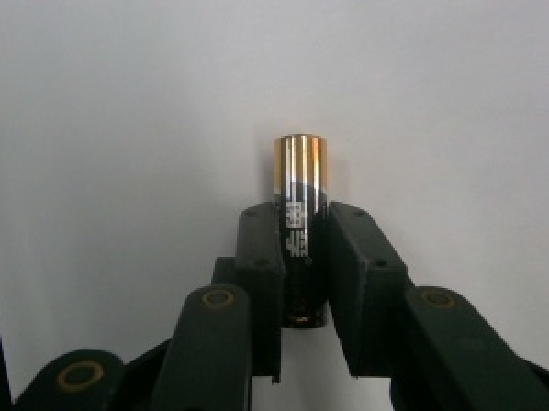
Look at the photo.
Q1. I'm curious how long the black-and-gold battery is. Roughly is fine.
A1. ~0.04 meters

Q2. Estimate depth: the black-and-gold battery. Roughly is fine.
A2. ~0.09 meters

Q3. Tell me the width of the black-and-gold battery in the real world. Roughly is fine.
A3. ~0.01 meters

